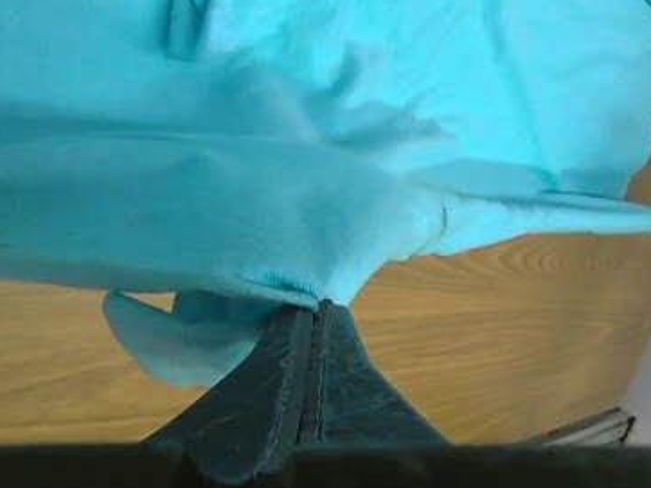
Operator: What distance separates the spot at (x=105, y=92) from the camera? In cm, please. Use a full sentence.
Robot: The spot at (x=105, y=92) lies at roughly 23.8 cm from the camera.
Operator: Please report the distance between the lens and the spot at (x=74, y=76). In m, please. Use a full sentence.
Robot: From the viewpoint of this photo, the spot at (x=74, y=76) is 0.229 m away.
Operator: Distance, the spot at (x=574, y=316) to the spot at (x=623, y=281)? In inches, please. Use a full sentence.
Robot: In the real scene, the spot at (x=574, y=316) and the spot at (x=623, y=281) are separated by 4.1 in, point to point.
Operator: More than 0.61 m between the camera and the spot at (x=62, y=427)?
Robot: no
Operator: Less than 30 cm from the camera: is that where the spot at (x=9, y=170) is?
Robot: yes
